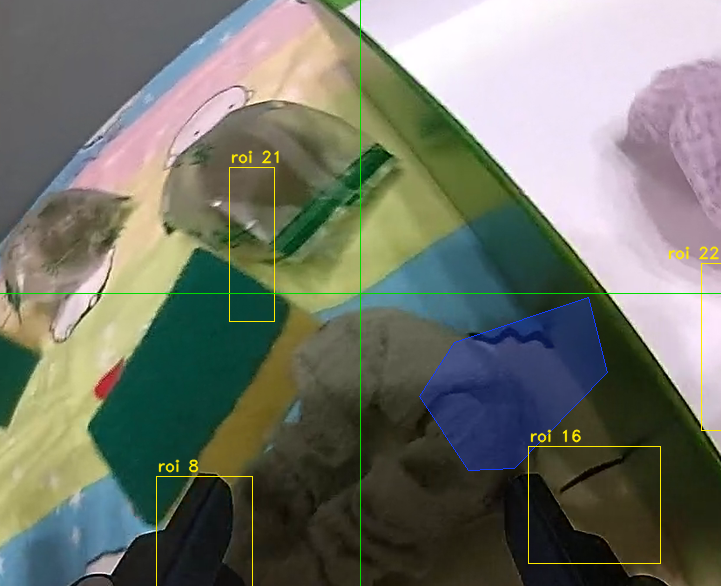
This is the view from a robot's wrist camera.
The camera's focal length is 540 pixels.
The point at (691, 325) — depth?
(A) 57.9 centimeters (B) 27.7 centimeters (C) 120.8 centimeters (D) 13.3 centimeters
D
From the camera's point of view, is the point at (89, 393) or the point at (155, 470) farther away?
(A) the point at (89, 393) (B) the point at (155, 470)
A
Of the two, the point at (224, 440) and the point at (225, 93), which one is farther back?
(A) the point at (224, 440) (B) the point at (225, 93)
B
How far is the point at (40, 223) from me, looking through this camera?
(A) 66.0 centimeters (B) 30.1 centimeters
B
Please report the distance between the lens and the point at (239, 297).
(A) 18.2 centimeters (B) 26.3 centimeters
A
